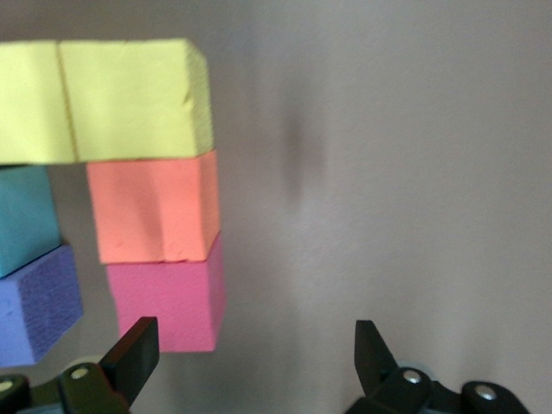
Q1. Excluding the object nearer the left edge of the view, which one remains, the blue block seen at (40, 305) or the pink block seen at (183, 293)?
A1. the pink block

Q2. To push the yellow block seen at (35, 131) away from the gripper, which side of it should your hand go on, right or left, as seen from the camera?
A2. right

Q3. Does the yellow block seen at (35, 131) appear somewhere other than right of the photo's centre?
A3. yes

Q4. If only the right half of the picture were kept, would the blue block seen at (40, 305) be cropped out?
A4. yes

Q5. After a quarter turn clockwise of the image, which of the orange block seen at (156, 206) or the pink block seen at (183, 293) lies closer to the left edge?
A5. the pink block

